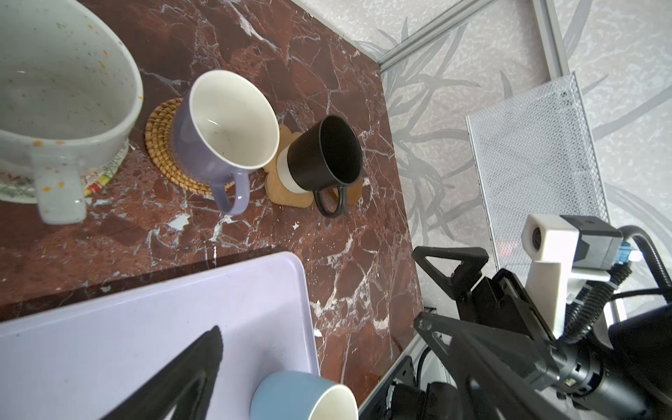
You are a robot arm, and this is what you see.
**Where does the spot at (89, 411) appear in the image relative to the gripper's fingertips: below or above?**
Below

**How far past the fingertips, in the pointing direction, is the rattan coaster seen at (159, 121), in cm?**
20.3 cm

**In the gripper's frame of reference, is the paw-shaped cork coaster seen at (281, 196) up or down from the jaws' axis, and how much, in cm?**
5.3 cm down

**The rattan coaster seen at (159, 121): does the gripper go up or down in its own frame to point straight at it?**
Up

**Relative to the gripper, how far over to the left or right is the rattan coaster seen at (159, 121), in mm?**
182 mm left

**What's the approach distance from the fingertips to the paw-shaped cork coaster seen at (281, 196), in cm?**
26.1 cm

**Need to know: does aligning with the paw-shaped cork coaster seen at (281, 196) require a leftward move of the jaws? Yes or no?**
Yes

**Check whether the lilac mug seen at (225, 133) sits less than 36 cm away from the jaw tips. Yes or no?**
Yes

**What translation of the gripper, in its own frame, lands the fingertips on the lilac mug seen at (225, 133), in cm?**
13.2 cm left, 3.5 cm up and 24.1 cm forward

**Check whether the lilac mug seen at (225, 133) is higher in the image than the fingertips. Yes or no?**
Yes

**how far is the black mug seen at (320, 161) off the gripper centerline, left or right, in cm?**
1.4 cm left

